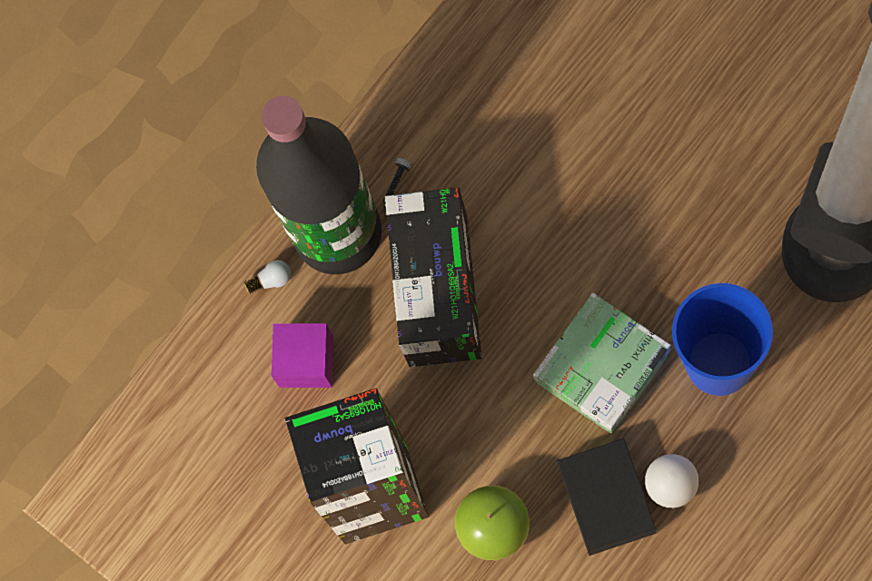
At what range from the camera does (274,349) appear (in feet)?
6.492

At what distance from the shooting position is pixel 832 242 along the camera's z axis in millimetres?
1851

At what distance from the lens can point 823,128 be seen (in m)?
2.029

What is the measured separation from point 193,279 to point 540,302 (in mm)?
973

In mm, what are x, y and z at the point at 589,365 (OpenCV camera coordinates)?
(124, 61, 1967)

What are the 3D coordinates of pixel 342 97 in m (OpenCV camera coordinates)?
(-0.113, -0.235, 2.951)

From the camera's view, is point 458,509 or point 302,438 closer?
point 302,438

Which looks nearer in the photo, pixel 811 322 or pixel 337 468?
pixel 337 468

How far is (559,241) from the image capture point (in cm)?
202.5

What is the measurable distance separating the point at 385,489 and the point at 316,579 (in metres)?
0.182

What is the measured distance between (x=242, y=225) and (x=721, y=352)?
1055mm

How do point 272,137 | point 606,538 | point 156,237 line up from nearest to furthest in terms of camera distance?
point 272,137
point 606,538
point 156,237

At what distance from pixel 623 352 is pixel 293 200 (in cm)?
31.0

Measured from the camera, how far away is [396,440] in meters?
1.843

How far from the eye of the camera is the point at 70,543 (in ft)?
6.557

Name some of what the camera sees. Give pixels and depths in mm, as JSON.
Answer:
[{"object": "bottle", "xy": [317, 189], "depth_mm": 1840}]

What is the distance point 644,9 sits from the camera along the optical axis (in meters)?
2.071

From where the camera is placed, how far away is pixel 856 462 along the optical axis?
195.5cm
